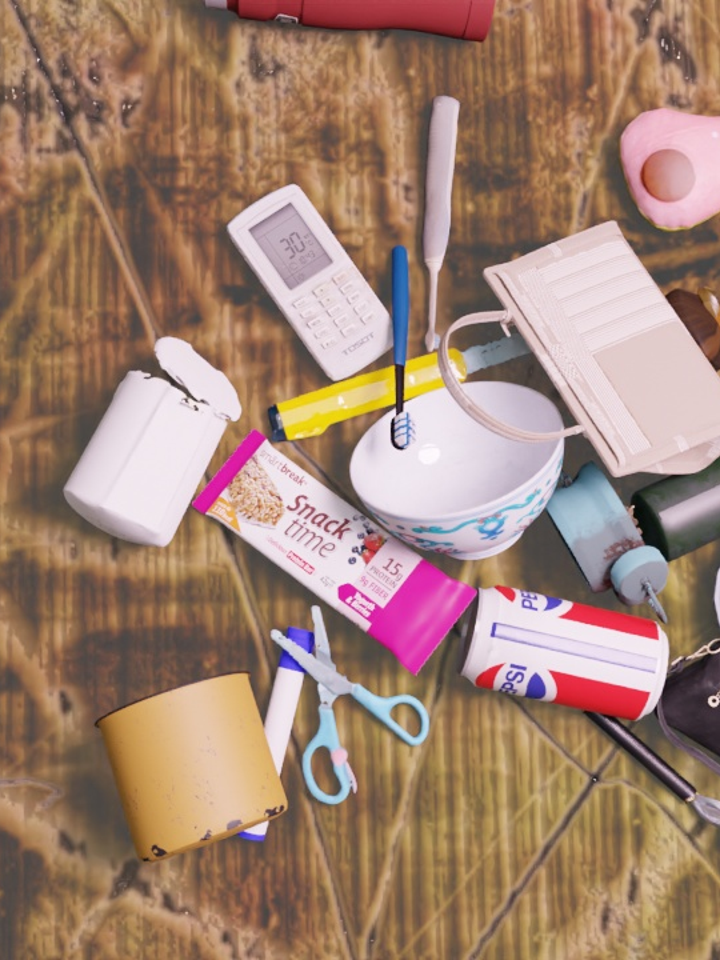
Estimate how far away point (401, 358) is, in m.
0.833
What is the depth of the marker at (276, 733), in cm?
82.9
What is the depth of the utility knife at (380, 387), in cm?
86.7
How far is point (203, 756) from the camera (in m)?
0.733
